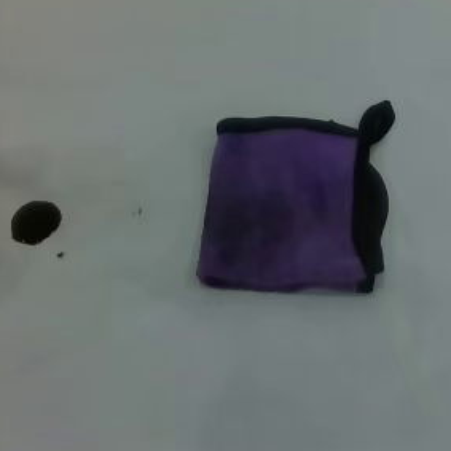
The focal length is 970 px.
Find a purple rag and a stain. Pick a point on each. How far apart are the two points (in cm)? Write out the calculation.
Purple rag: at (297, 201), depth ≈ 58.8 cm
Stain: at (34, 223), depth ≈ 61.0 cm
Difference across the image ≈ 16.5 cm
Depth difference = 61.0 - 58.8 = 2.2 cm
Total distance = √(difference across the image² + depth difference²) = √(16.5² + 2.2²) = 16.6 cm
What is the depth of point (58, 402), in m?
0.542
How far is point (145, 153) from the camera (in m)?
0.632
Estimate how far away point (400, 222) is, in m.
0.587
